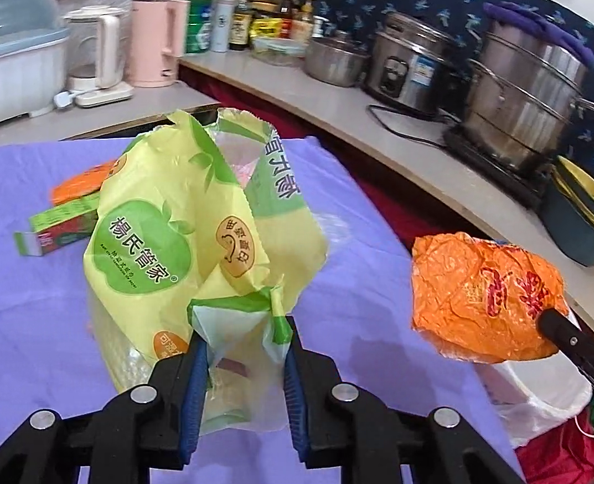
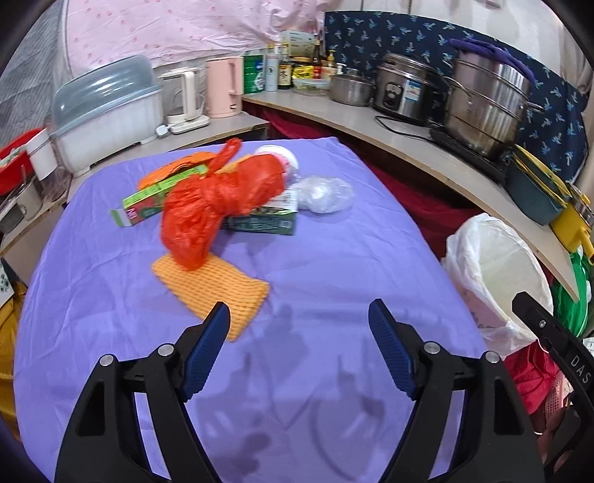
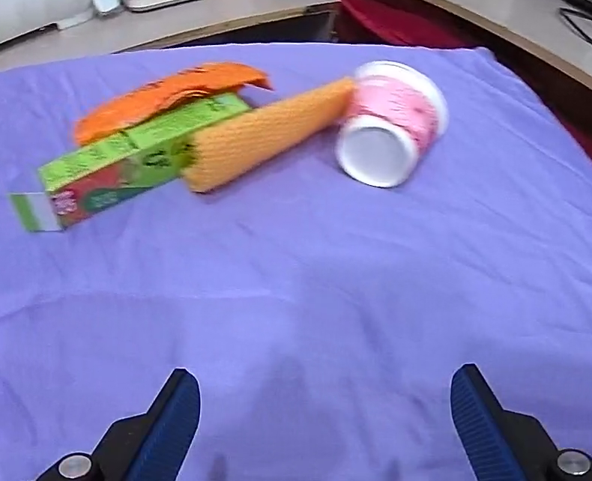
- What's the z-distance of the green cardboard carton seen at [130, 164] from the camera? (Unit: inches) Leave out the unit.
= 10.9
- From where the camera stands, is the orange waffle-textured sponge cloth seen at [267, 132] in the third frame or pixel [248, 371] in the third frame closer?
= pixel [248, 371] in the third frame
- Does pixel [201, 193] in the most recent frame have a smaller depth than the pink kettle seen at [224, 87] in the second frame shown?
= Yep
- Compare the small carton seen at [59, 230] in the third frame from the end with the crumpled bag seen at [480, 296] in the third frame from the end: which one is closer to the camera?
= crumpled bag
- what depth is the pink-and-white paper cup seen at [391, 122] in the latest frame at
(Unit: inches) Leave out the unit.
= 11.6
